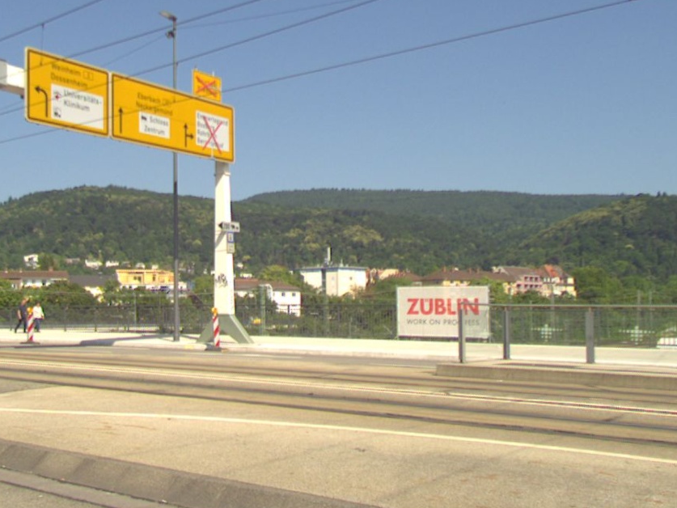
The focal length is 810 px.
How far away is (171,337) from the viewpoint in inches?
1410

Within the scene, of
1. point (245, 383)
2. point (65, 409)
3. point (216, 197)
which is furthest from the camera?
point (216, 197)

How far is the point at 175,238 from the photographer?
99.3ft

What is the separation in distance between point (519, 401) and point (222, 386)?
4.15 metres

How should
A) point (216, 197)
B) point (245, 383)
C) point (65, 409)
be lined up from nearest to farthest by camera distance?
point (65, 409)
point (245, 383)
point (216, 197)

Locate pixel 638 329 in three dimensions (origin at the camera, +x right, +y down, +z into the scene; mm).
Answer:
(5025, 1273, 14789)

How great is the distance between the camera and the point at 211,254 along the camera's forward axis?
28.8 meters

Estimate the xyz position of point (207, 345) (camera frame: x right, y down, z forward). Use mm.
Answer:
(-4789, 3254, 29119)

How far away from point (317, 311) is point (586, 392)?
68.7 ft

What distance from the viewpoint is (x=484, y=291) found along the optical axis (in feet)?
93.3

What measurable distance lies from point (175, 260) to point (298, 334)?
5793mm

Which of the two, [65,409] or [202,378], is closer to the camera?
[65,409]

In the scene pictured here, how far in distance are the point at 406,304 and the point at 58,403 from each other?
21159mm

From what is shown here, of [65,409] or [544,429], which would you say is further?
[65,409]

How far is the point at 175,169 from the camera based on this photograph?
30.5 meters

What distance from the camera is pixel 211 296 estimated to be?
2879 centimetres

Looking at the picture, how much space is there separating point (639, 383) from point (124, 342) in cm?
2435

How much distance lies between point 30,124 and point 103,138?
274 centimetres

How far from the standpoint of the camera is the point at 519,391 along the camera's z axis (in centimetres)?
1169

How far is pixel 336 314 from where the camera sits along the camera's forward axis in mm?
31546

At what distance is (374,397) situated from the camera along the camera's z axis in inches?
407

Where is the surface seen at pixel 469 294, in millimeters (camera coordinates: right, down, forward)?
(4370, 1350, 28802)
